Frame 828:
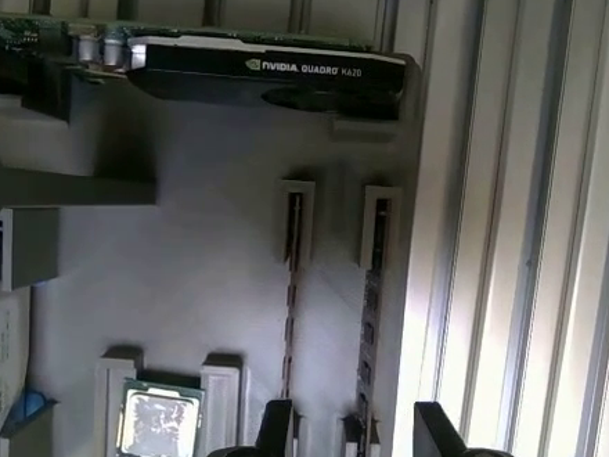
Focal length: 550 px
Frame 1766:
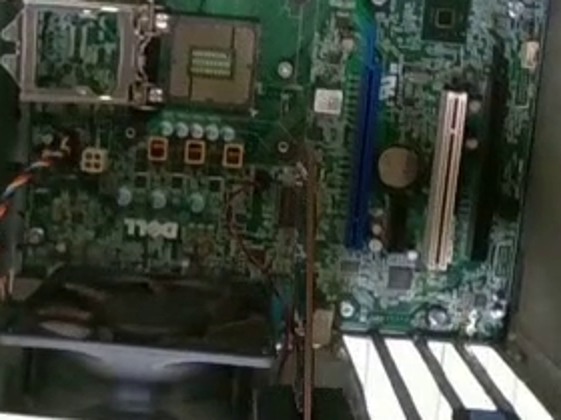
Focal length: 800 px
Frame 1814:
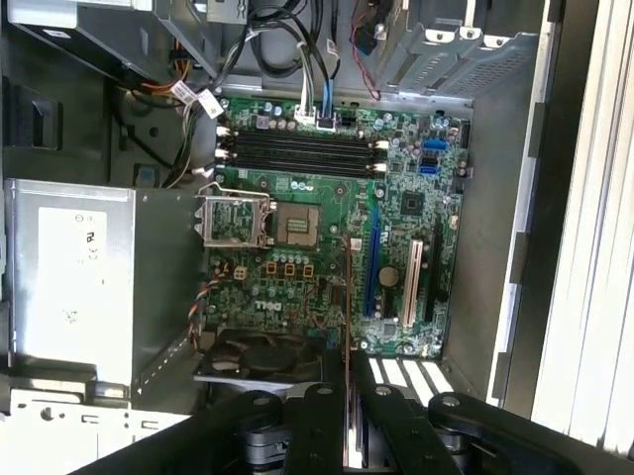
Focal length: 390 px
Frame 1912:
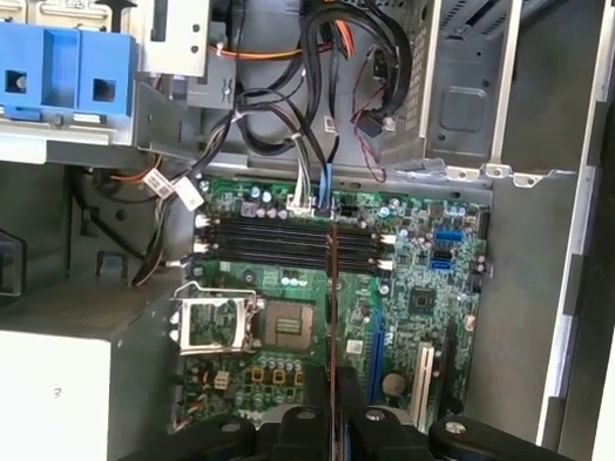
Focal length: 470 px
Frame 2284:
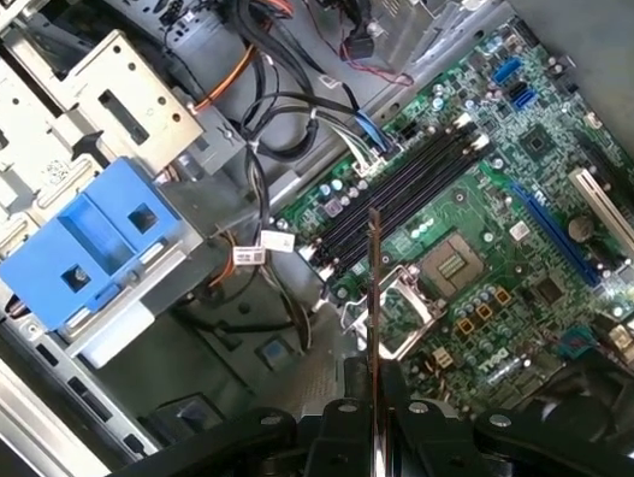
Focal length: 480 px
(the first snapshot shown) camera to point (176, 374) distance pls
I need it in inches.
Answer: It's about 10.0 in away.
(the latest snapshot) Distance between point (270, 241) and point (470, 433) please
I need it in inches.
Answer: Roughly 10.2 in in a straight line.
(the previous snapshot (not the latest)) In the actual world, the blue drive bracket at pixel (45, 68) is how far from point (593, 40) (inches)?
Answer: It comes to 11.5 in.
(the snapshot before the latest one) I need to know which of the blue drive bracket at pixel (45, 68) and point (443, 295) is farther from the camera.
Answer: Point (443, 295) is the farther one.
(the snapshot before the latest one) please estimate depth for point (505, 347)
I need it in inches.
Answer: Looks like 13.4 in.
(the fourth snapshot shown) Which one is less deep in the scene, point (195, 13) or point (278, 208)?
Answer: Point (195, 13), by the look of it.
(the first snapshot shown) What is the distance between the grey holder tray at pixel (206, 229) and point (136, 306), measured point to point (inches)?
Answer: roughly 1.9 in
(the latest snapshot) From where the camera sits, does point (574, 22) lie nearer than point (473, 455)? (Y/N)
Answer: N
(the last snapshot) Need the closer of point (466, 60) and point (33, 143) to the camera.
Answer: Going with point (33, 143).
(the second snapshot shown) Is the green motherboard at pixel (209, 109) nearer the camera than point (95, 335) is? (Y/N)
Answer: N
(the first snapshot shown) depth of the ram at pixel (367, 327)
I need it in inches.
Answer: Its depth is about 9.6 in.
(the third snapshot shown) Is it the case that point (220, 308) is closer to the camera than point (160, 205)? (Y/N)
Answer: N
